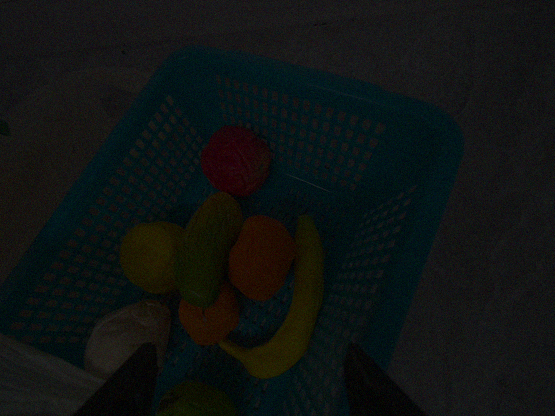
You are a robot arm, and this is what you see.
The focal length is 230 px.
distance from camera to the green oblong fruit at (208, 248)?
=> 18.7 centimeters
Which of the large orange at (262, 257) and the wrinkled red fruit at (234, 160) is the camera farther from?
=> the wrinkled red fruit
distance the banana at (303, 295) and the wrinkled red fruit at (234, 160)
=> 13.1 centimeters
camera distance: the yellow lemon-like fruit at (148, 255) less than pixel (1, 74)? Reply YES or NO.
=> YES
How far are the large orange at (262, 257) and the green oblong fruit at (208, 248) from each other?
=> 4.5 centimeters
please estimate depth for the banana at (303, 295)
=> 20.3 centimeters
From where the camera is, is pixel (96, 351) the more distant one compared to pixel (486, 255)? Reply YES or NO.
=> NO
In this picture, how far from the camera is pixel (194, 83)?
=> 23.4 centimeters
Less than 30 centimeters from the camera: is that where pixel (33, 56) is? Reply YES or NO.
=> NO
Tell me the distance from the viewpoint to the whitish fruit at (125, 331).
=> 18.1 centimeters
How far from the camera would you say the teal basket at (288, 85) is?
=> 20.4 centimeters
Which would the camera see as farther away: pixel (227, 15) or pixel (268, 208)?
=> pixel (227, 15)
